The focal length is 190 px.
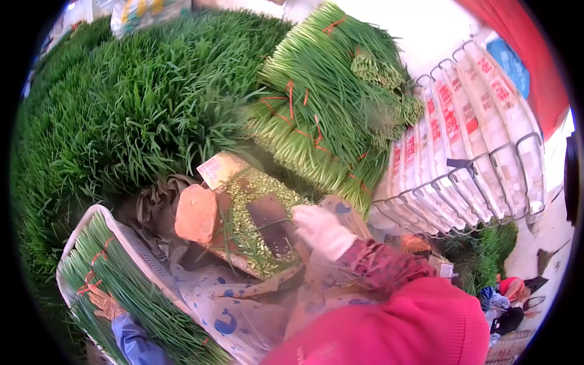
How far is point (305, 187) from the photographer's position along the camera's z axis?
30.13 inches

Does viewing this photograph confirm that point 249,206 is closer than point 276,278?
No

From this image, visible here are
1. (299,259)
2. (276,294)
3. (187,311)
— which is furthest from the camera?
(299,259)

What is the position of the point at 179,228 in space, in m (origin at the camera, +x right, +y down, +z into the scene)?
(-0.319, 0.139, 0.438)

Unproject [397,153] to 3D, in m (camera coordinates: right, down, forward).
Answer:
(0.507, -0.122, 0.809)

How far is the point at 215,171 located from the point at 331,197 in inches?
15.28

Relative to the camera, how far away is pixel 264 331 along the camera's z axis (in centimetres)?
30.0

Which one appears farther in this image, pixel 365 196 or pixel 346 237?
pixel 365 196

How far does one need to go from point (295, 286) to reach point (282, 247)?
0.434ft

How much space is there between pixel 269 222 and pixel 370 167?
53.8cm

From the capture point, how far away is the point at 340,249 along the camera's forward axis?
37.2 centimetres

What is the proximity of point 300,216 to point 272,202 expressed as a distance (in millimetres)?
206

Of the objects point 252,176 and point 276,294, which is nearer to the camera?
point 276,294

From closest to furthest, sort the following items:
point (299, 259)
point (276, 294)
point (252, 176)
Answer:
point (276, 294) → point (299, 259) → point (252, 176)

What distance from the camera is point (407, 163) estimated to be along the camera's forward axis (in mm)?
690

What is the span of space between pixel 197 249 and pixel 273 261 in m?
0.334

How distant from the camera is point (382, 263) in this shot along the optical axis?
1.075ft

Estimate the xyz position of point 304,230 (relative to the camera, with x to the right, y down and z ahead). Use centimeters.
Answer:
(2.3, 11.8, 41.0)

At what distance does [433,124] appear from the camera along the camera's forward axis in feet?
1.935

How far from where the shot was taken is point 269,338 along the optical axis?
0.959 feet

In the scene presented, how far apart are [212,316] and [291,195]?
0.447 meters

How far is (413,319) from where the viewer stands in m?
0.121

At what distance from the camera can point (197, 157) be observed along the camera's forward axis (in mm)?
622
